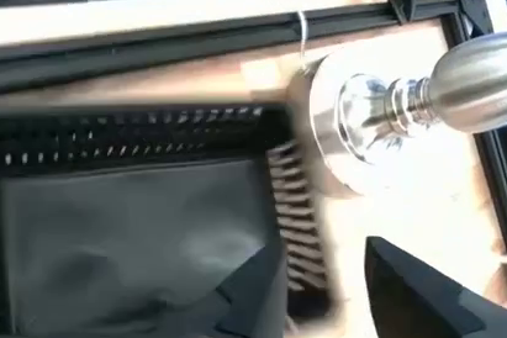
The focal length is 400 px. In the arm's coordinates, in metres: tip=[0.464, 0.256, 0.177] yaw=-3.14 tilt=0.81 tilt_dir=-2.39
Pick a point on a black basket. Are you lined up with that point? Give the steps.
Black basket: pixel (126, 232)
Where the gripper would land if lowered straight down: (139, 257)
Error right in the image ≈ -0.008 m
Error up in the image ≈ 0.014 m
Image right, in the arm's axes = (cos(yaw), sin(yaw)) = (cos(-3.14), sin(-3.14)) = (-1.000, -0.002)
Image up, in the arm's axes = (-sin(yaw), cos(yaw)) = (0.002, -1.000)
Move = error right × image right + error up × image up = -0.008 × (-1.000, -0.002) + 0.014 × (0.002, -1.000) = (0.008, -0.014) m
Target = tip + move = (0.464, 0.256) + (0.008, -0.014) = (0.472, 0.242) m
Distance to move = √(0.008² + (-0.014)²) = 0.016 m
Lined up (within 0.02 m)? 0.016 < 0.02, so yes
